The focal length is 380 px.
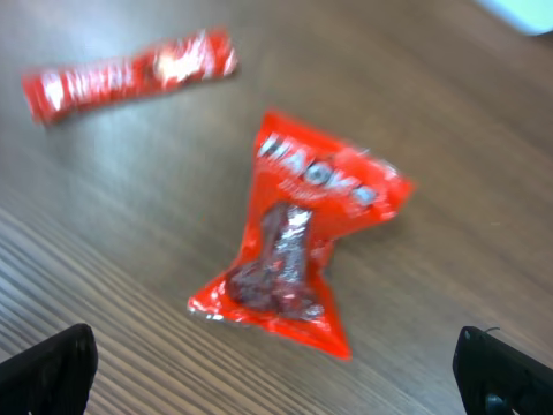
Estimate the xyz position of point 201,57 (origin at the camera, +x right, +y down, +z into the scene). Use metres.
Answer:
(-0.058, -0.116, 0.288)

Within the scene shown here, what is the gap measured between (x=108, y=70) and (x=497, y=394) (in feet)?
0.970

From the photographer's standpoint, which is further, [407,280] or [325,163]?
[407,280]

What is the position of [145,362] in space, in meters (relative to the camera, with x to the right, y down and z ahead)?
(-0.095, 0.113, 0.272)

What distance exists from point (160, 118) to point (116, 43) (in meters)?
0.070

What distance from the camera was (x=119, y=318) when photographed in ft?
0.896

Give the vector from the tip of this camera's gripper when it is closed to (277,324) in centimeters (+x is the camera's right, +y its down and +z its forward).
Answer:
(0.1, 4.7, 16.6)

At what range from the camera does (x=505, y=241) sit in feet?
1.011

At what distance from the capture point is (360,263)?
294 mm

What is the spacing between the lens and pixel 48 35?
288 mm

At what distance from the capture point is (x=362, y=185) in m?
0.250

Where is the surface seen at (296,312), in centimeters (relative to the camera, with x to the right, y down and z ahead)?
(1.4, 7.3, 25.8)

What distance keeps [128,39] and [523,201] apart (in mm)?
351

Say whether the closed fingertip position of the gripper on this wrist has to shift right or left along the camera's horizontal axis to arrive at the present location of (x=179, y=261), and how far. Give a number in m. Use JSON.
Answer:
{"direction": "left", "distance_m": 0.073}

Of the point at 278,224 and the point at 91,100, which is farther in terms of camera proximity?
the point at 91,100

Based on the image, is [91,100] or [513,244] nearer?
[91,100]

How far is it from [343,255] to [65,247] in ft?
0.690

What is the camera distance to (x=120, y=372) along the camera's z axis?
269 millimetres

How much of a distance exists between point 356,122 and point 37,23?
10.39 inches

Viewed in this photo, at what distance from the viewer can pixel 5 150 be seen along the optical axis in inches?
10.89

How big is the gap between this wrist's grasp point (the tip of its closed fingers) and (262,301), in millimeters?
160

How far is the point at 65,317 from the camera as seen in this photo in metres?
0.270

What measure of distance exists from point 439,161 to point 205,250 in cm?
20.3

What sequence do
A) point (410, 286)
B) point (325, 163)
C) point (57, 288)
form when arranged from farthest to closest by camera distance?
1. point (410, 286)
2. point (57, 288)
3. point (325, 163)

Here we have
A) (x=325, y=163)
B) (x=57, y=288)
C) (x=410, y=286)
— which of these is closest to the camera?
(x=325, y=163)

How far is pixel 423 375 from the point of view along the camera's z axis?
0.291 m

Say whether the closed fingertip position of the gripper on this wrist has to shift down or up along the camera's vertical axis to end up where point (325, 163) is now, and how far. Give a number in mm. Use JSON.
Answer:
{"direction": "up", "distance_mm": 64}
